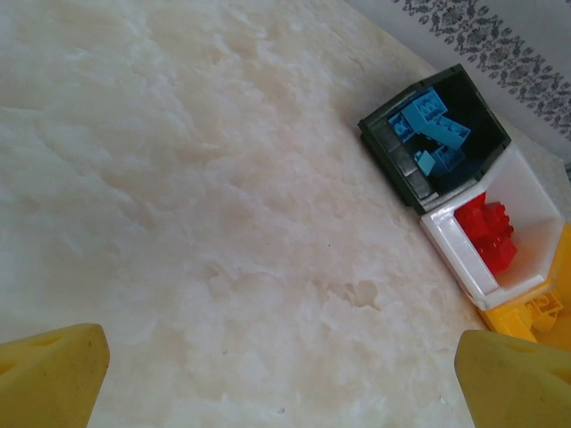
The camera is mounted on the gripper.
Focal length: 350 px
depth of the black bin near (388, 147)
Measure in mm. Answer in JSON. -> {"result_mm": 371}
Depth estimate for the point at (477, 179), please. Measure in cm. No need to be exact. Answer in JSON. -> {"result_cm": 36}
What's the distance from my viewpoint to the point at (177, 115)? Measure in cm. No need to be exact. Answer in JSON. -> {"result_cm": 29}
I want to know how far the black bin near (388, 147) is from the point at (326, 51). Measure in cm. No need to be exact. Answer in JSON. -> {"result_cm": 16}
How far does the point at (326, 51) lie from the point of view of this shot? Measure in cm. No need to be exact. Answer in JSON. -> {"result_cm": 44}
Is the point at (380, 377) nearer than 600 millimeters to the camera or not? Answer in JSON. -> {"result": true}
